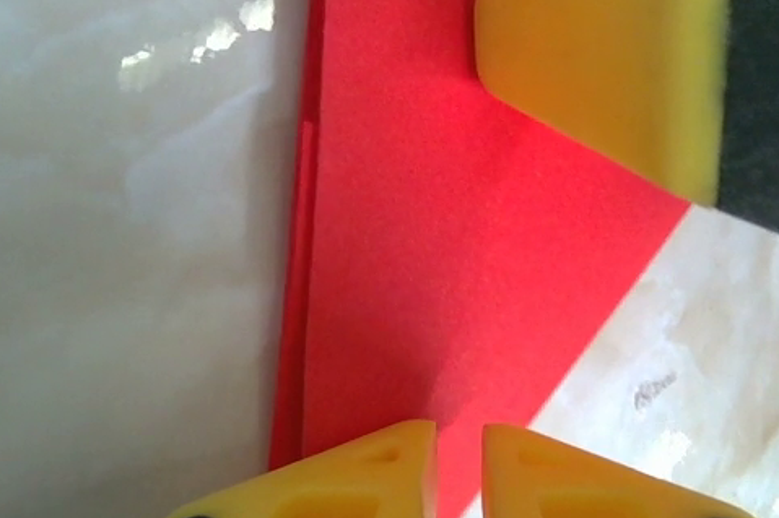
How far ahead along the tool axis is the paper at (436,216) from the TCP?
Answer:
0.015 meters
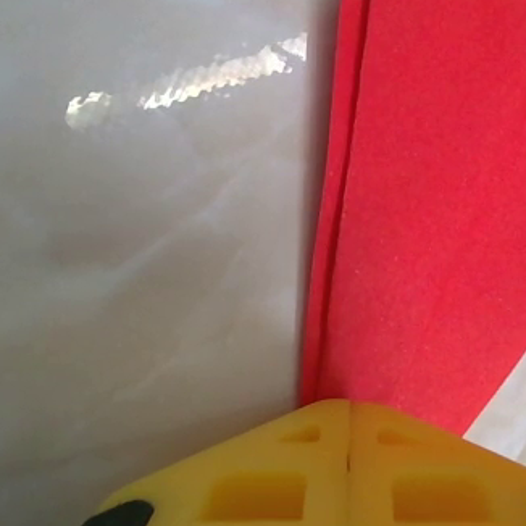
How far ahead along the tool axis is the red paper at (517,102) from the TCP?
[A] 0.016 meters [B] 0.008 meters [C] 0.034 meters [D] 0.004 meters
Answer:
C
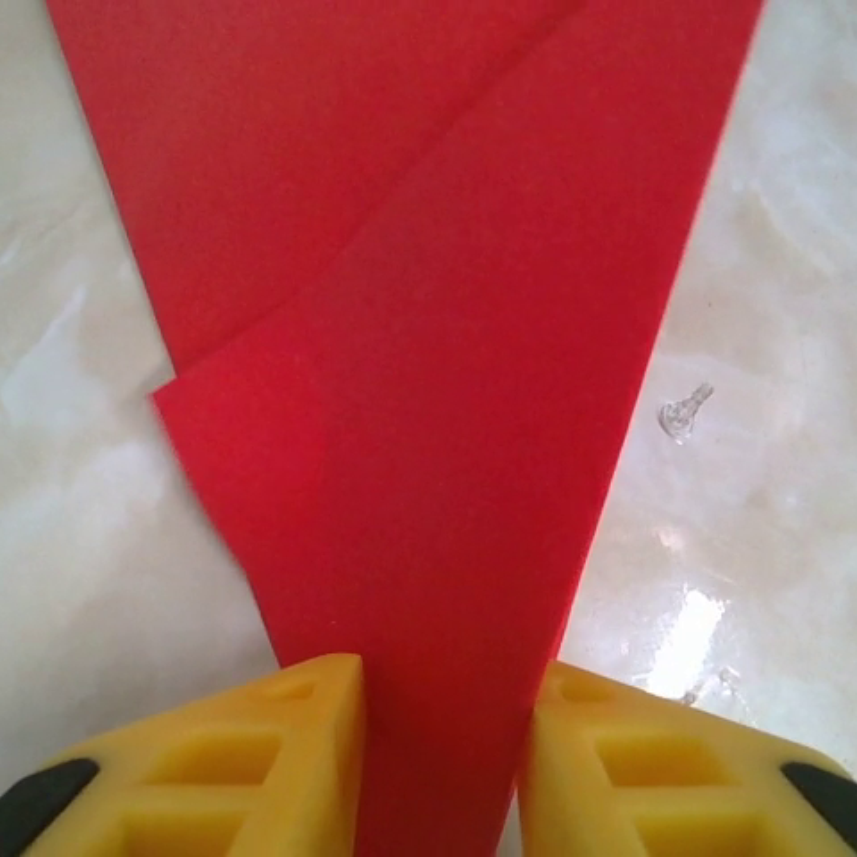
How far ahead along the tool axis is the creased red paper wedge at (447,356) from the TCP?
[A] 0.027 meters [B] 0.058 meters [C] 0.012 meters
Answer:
A
